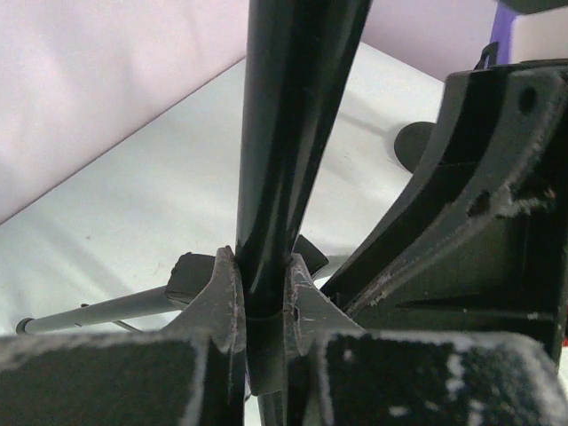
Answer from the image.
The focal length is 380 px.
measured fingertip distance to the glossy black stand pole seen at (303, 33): 105mm
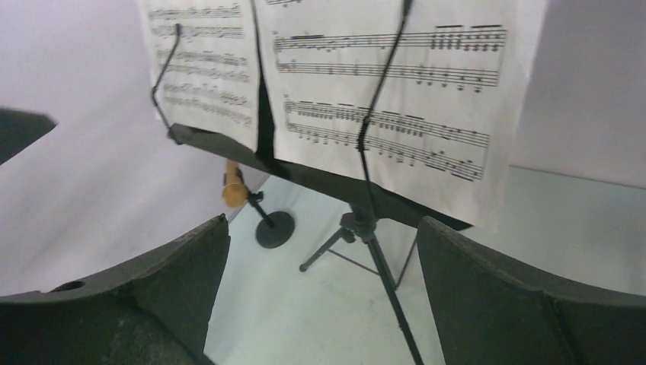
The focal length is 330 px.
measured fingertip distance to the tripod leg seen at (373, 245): 354mm
